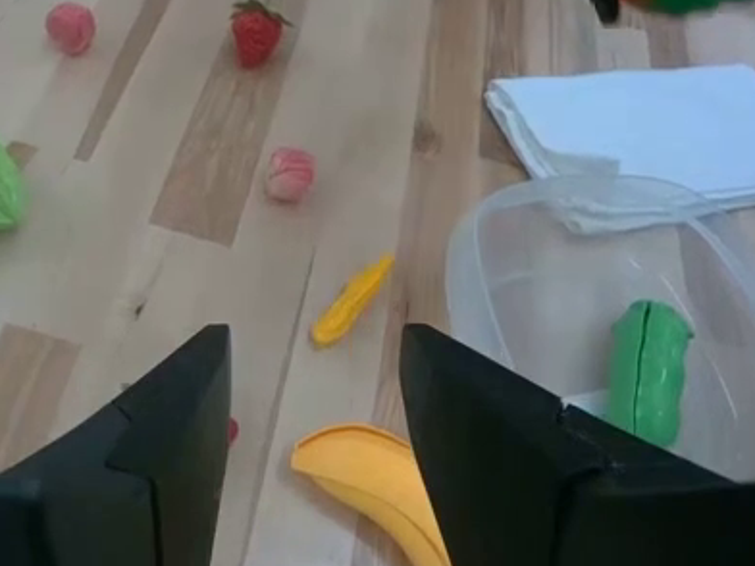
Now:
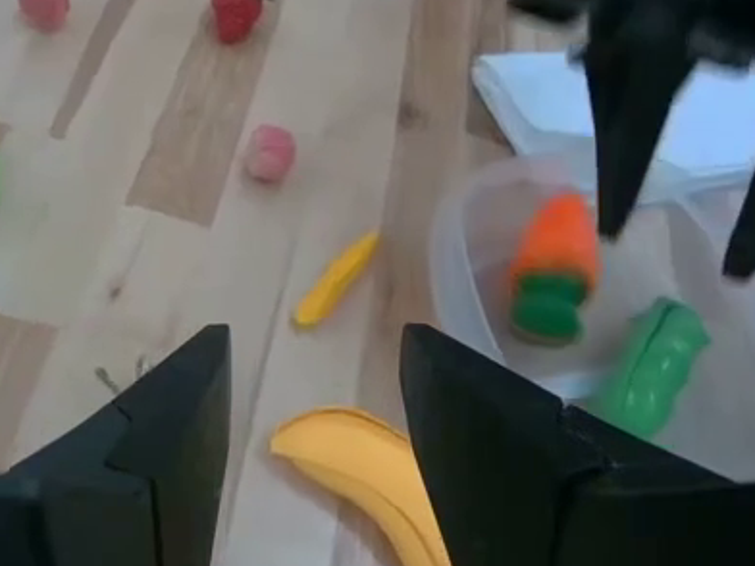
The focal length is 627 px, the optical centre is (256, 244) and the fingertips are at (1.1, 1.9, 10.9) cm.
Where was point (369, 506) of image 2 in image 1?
[386, 521]
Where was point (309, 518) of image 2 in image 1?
[328, 534]
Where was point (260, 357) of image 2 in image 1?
[280, 376]
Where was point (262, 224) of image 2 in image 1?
[281, 244]
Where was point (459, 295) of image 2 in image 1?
[475, 313]
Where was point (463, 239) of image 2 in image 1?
[479, 259]
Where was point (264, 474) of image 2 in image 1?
[285, 491]
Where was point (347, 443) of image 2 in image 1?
[364, 460]
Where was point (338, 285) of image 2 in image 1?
[355, 305]
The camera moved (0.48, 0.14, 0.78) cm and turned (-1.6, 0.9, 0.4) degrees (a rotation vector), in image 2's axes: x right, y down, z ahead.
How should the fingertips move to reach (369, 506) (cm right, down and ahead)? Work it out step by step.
In image 1: (386, 521)
Lens distortion: small
Without the rotation = (386, 521) rotated by (1.6, -0.9, -0.4) degrees = (376, 499)
Shift in x = 376 − 369 = 7 px, too small to triangulate
Estimated depth ≈ 24.7 cm
Right of the camera = (x − centre x) × depth / focal length = (369 − 256) × 24.7 / 627 = 4.5 cm
Down from the camera = (y − centre y) × depth / focal length = (506 − 244) × 24.7 / 627 = 10.3 cm
Offset = (right, down, depth) − fingertips = (4.5, 10.3, 24.7) − (1.1, 1.9, 10.9) = (3.4, 8.4, 13.8) cm
Is that point where the fingertips would close? no
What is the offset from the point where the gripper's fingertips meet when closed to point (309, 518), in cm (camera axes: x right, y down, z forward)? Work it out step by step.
In image 1: (328, 534)
Lens distortion: small
Without the rotation = (328, 534) rotated by (1.6, -0.9, -0.4) degrees = (319, 512)
Shift in x = 319 − 309 = 10 px
Pixels from centre = 319 − 256 = 63 px
Depth = (focal length × move right − pixels from centre × move ahead) / shift = (627 × 0.48 − 63 × 0.78) / 10 = (300.96 − 49.14) / 10 = 251.82 / 10 = 25.2 cm
Right of the camera = (x − centre x) × depth / focal length = (309 − 256) × 25.2 / 627 = 2.1 cm
Down from the camera = (y − centre y) × depth / focal length = (518 − 244) × 25.2 / 627 = 11.0 cm
Offset = (right, down, depth) − fingertips = (2.1, 11.0, 25.2) − (1.1, 1.9, 10.9) = (1.0, 9.1, 14.3) cm
Is that point where the fingertips would close? no
